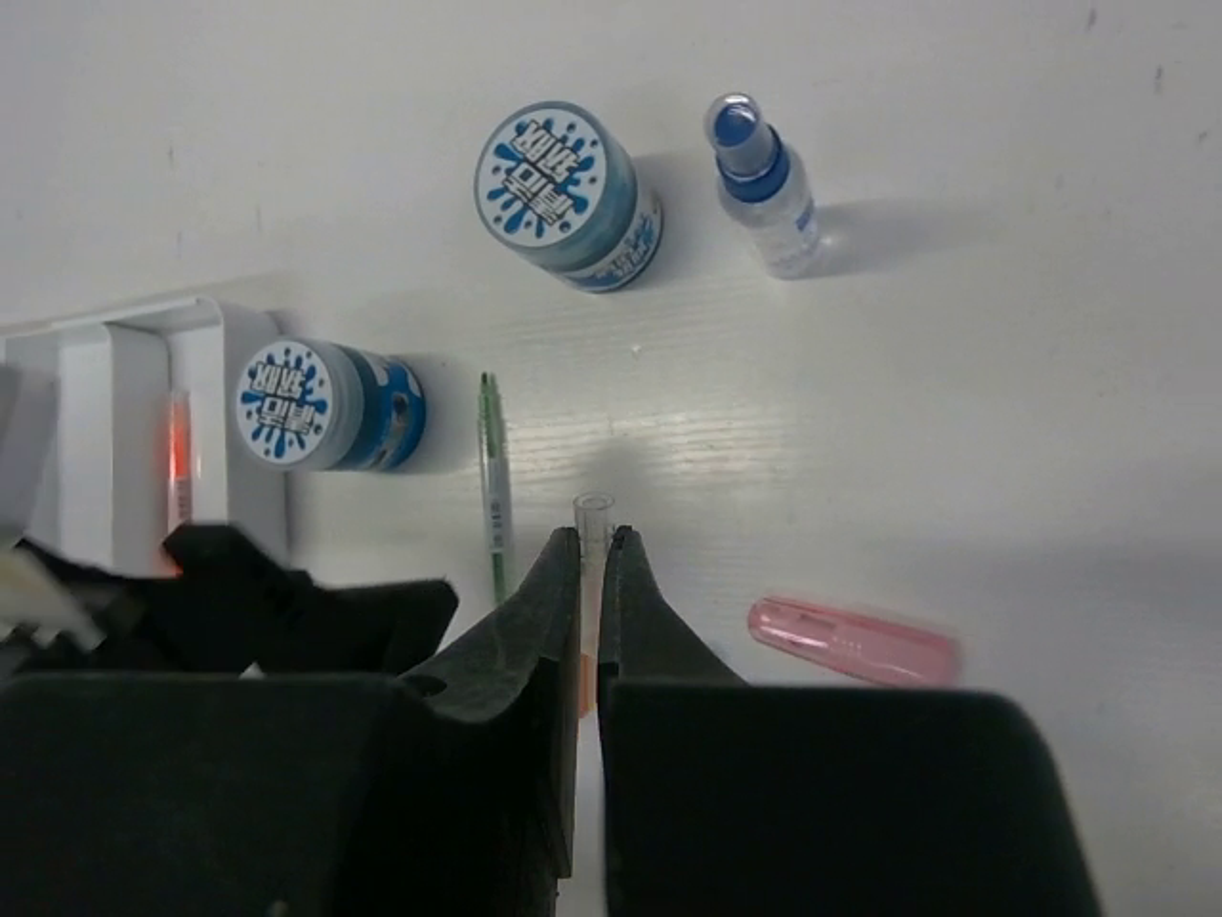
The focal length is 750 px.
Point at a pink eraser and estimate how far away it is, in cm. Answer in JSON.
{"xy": [850, 639], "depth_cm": 31.6}
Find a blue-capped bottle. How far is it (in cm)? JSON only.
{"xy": [760, 180], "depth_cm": 24.5}
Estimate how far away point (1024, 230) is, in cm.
31.0
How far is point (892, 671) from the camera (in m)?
0.310
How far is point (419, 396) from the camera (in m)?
0.396
